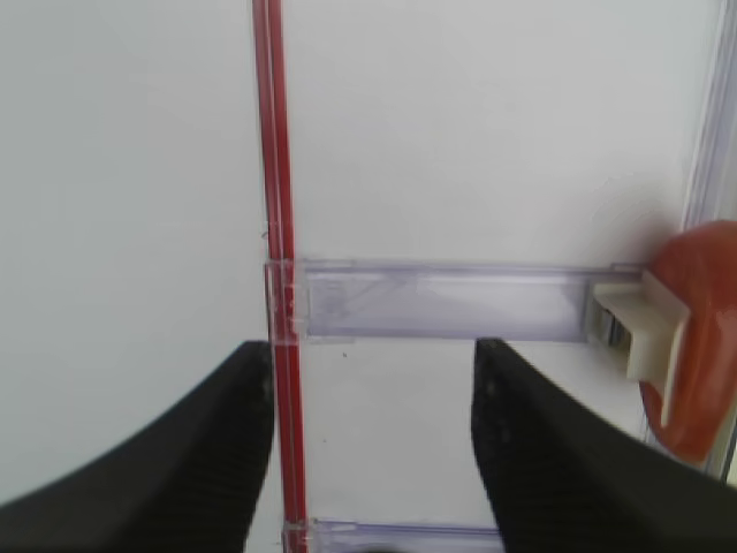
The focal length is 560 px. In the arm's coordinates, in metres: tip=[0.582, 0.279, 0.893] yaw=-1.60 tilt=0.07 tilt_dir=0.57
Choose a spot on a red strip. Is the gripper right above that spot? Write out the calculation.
Red strip: pixel (280, 242)
Going straight down, the gripper lands at: (380, 229)
Gap right in the picture ≈ -0.042 m
Gap up in the picture ≈ -0.007 m
Picture right, in the arm's axes = (cos(yaw), sin(yaw)) = (cos(-1.60), sin(-1.60)) = (-0.029, -1.000)
Picture up, in the arm's axes = (-sin(yaw), cos(yaw)) = (1.000, -0.029)
Move = gap right * picture right + gap up * picture up = -0.042 * (-0.029, -1.000) + (-0.007) * (1.000, -0.029) = (-0.006, 0.042) m
Target = tip + move = (0.582, 0.279) + (-0.006, 0.042) = (0.576, 0.321) m
Distance to move = sqrt((-0.006)^2 + 0.042^2) = 0.042 m
Lined up (within 0.02 m)? 0.042 >= 0.02, so no
